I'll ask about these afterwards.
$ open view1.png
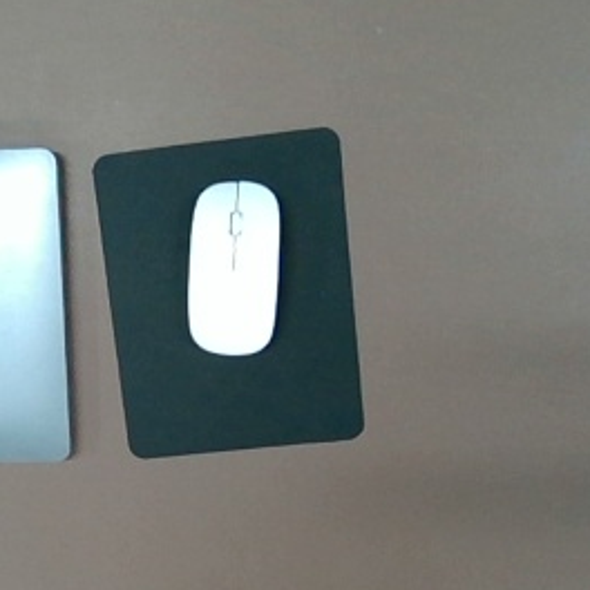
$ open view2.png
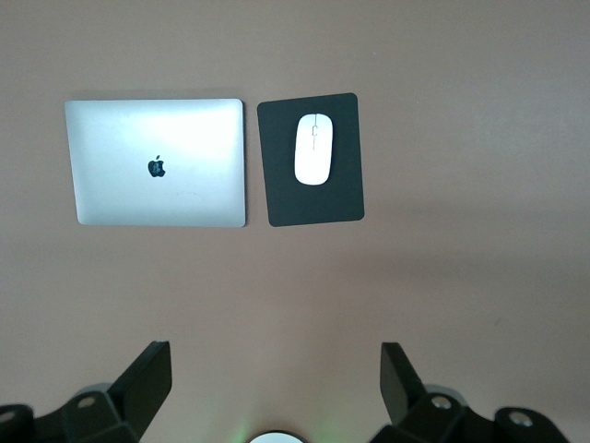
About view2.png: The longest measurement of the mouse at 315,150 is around 11 centimetres.
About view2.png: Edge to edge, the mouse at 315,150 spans 6 centimetres.
